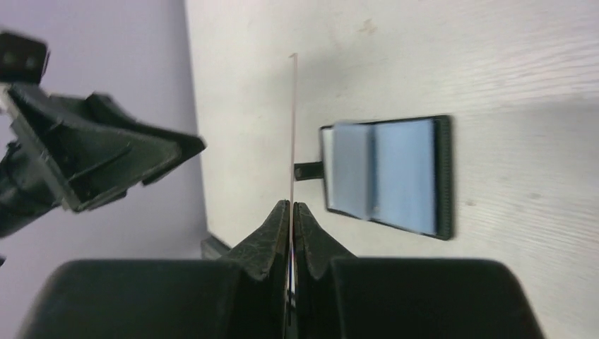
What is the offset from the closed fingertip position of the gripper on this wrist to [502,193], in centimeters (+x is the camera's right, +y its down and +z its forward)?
(15.3, -0.1, 7.2)

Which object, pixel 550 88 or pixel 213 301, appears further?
pixel 550 88

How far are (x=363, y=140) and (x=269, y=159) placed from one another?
203mm

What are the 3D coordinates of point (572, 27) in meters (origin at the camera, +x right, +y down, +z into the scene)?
(0.163, -0.084, 0.180)

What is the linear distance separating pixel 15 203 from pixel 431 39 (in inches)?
14.53

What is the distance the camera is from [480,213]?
0.236 m

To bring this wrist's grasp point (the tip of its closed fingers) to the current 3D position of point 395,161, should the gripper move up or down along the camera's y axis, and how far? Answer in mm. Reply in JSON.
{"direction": "up", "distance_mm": 25}

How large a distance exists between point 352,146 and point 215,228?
1.653 feet

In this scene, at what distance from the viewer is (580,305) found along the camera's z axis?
0.193m

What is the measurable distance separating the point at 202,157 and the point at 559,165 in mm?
665

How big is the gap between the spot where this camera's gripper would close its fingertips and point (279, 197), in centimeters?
32.5

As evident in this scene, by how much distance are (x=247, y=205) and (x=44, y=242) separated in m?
0.434

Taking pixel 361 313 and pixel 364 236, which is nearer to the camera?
pixel 361 313

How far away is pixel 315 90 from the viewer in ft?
1.222

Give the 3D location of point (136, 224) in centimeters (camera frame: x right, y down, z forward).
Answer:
(-37.7, 13.2, 71.6)

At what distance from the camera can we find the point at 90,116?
0.281m

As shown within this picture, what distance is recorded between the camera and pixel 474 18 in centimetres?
22.1

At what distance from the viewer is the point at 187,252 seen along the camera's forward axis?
795 mm

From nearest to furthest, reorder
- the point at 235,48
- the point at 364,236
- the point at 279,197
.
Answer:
the point at 364,236
the point at 279,197
the point at 235,48

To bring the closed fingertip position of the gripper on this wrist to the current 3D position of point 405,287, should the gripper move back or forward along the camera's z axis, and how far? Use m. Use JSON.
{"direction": "back", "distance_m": 0.118}

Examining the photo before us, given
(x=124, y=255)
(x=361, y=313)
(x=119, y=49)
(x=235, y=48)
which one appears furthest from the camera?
(x=124, y=255)

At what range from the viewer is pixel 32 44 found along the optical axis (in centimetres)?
25.1

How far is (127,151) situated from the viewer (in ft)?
0.753

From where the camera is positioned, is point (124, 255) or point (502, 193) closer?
point (502, 193)

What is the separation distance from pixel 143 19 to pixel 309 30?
510mm

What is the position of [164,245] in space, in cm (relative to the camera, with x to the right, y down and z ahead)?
(-32.9, 19.0, 76.0)

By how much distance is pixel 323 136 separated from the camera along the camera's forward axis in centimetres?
36.6
